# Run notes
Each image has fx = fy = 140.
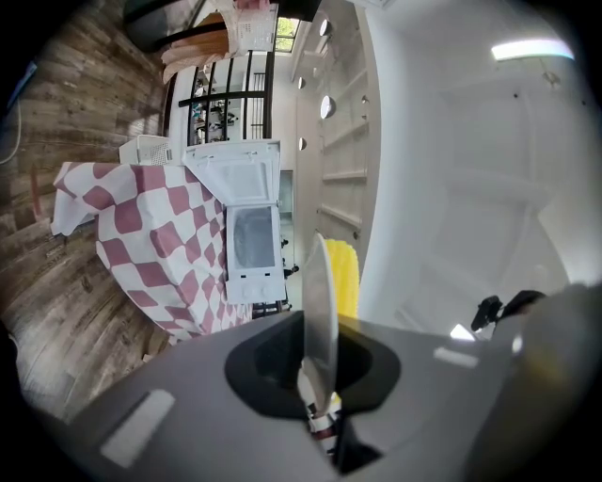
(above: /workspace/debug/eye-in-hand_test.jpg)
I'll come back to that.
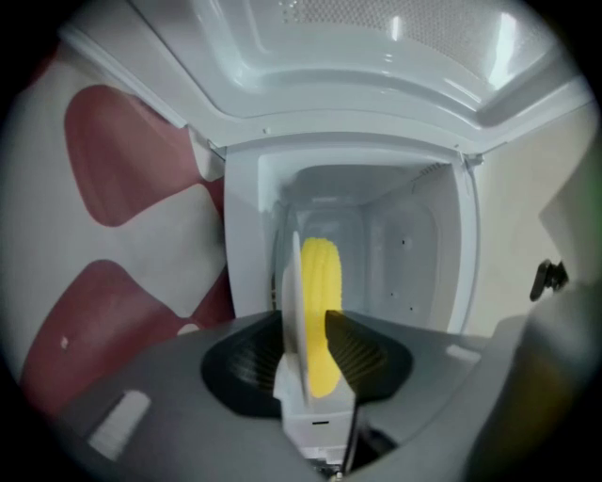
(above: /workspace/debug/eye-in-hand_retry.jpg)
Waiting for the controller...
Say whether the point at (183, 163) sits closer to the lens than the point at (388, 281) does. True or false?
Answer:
true
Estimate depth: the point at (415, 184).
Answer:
Maybe 0.5 feet.
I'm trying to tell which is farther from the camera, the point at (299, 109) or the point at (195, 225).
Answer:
The point at (195, 225) is further away.
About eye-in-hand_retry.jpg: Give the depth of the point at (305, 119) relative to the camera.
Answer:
Somewhere near 0.2 feet.
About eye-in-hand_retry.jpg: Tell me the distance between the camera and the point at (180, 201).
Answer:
I'd estimate 0.2 feet.
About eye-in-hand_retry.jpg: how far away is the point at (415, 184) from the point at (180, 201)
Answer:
It's about 0.8 feet.
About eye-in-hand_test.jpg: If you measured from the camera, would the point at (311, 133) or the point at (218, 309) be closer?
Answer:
The point at (218, 309).
